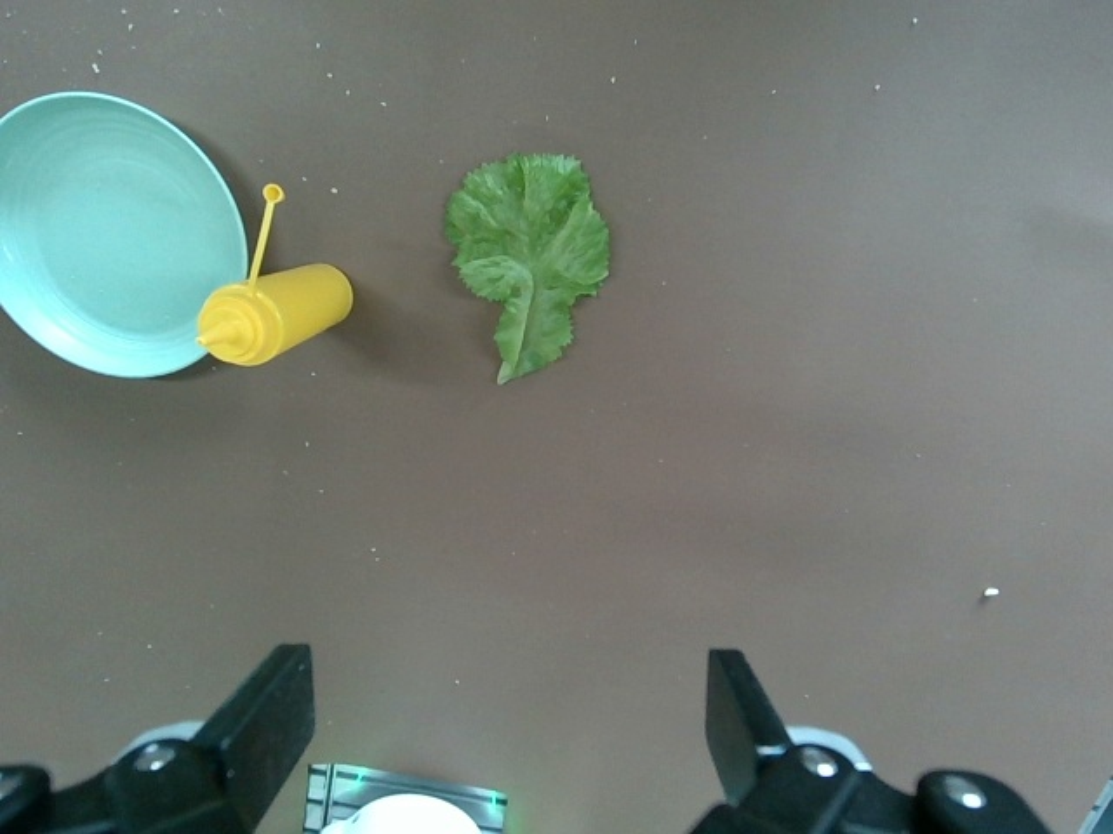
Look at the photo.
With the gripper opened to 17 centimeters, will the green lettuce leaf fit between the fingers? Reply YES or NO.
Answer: YES
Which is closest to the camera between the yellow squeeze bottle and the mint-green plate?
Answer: yellow squeeze bottle
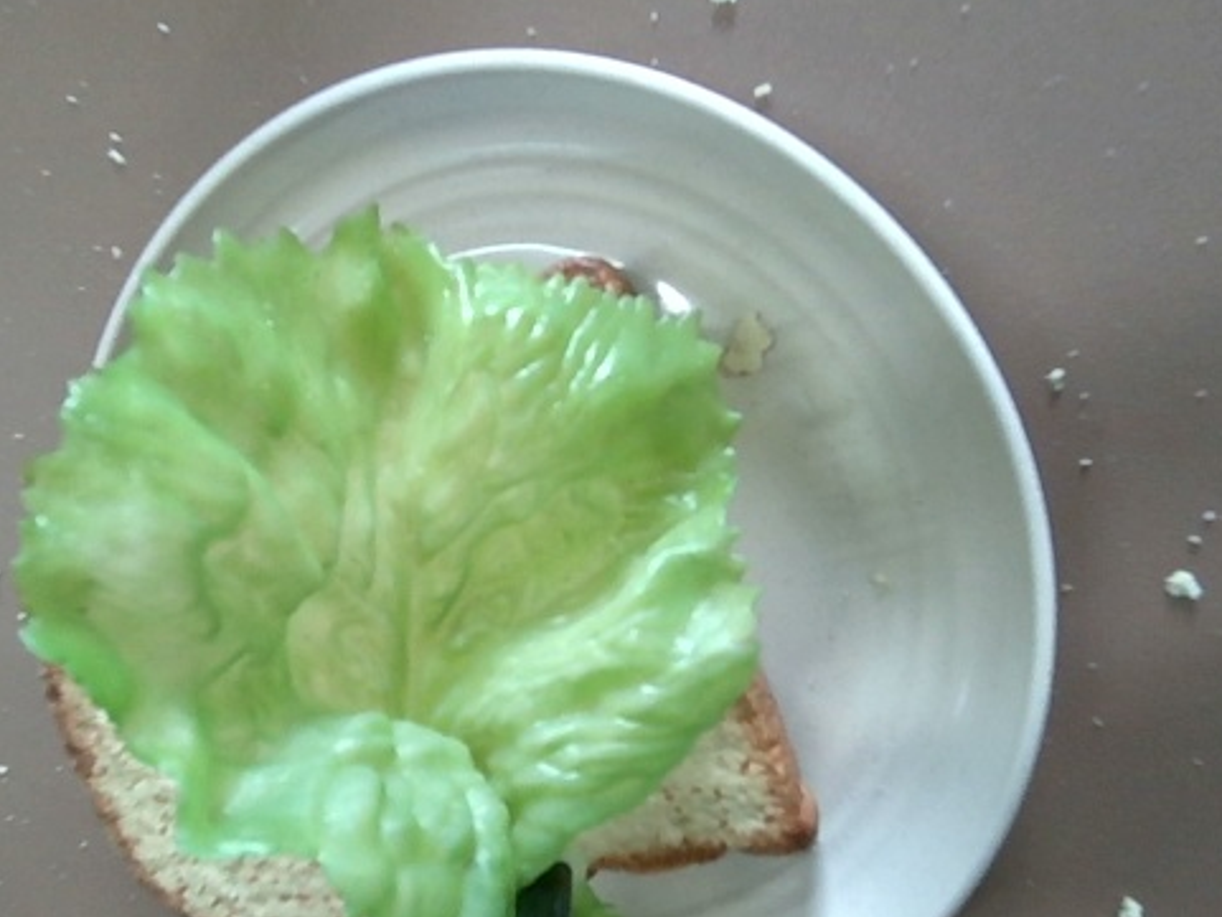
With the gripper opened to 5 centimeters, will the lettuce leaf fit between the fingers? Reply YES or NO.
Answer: NO
